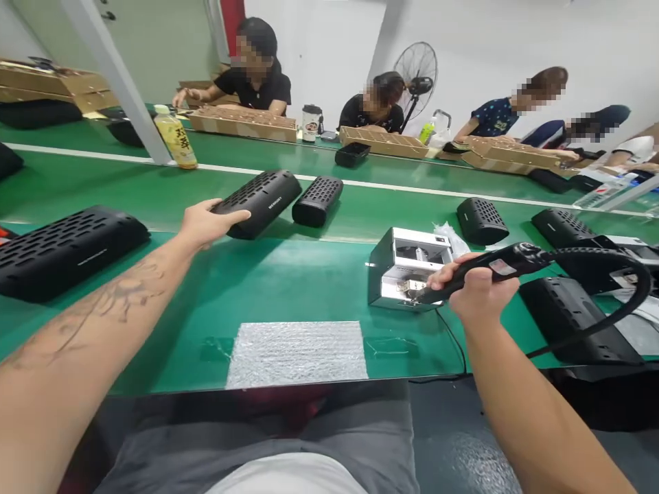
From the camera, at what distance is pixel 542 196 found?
52.38 inches

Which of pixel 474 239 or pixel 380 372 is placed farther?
pixel 474 239

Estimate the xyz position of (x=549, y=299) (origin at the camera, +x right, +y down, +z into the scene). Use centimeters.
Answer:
(52.0, 16.3, 48.2)

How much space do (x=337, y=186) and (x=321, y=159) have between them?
669 millimetres

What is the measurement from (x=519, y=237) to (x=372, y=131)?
41.71 inches

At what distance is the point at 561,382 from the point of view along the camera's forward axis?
3.672 ft

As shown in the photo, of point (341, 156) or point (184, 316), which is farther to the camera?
point (341, 156)

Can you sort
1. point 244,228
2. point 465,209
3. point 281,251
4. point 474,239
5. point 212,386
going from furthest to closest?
point 465,209 → point 474,239 → point 281,251 → point 244,228 → point 212,386

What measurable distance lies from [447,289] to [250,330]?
34.4 centimetres

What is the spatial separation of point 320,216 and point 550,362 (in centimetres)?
67.9

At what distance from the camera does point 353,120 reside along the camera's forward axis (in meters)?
1.342

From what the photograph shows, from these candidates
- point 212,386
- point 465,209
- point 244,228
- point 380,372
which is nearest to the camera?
point 212,386

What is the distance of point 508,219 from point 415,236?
2.615 feet

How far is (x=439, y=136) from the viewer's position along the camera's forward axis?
114.7 cm

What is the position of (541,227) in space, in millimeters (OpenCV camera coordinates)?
(830, -101, 811)

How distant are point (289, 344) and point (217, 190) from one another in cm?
61.4

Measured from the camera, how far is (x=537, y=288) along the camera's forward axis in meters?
0.506

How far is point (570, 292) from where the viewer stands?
46.5cm

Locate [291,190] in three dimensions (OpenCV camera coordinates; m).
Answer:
(-0.089, -0.178, 0.513)

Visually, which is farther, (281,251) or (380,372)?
(281,251)

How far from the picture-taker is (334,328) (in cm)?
40.9

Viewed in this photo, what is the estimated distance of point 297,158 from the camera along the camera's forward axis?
1181 millimetres

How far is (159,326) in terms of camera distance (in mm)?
379
